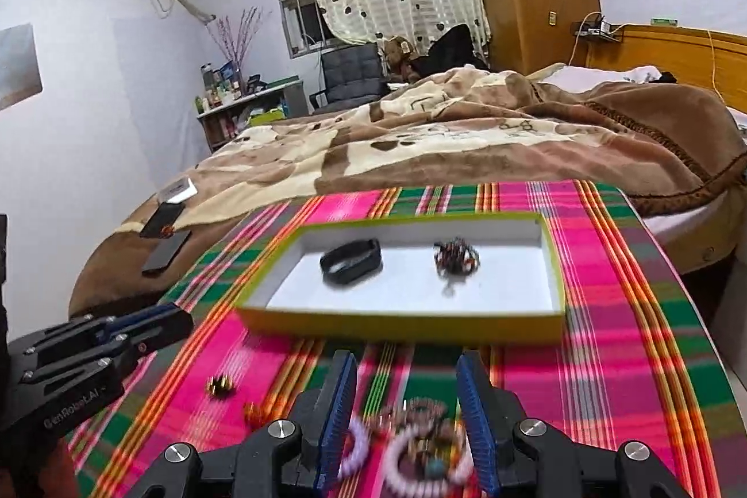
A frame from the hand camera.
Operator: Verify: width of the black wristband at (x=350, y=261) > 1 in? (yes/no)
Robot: Yes
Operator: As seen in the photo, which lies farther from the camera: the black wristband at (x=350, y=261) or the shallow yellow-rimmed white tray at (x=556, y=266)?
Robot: black wristband
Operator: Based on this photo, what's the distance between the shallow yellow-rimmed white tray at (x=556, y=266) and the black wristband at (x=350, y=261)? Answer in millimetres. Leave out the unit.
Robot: 206
